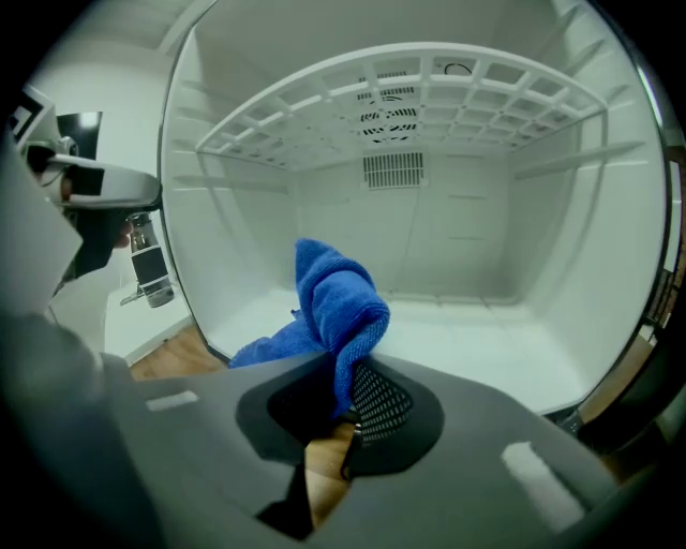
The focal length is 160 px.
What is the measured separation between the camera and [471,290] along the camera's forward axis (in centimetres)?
20.9

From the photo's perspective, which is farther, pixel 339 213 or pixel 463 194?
pixel 339 213

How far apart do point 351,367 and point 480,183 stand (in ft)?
0.92

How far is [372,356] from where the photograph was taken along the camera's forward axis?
0.09 meters

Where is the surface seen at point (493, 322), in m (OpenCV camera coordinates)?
(0.160, 0.055, 0.135)

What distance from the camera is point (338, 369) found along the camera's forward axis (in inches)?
3.56

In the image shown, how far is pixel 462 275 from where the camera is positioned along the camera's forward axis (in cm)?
22.5

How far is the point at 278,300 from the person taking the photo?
0.22 m

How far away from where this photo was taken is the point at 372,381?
0.251ft

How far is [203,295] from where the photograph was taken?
0.14 meters

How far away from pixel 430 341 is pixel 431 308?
5.7 cm

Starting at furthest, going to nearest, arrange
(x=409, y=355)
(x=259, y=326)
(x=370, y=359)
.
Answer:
(x=259, y=326)
(x=409, y=355)
(x=370, y=359)

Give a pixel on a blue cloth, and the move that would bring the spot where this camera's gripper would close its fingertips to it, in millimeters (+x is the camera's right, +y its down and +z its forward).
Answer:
(337, 301), offset (2, -34, -9)

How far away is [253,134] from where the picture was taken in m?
0.12

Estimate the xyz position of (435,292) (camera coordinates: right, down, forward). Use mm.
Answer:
(131, 31, 218)

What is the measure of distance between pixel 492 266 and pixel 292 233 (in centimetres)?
34.1

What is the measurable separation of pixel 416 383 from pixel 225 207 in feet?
0.77

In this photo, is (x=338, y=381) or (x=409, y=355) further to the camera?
(x=409, y=355)
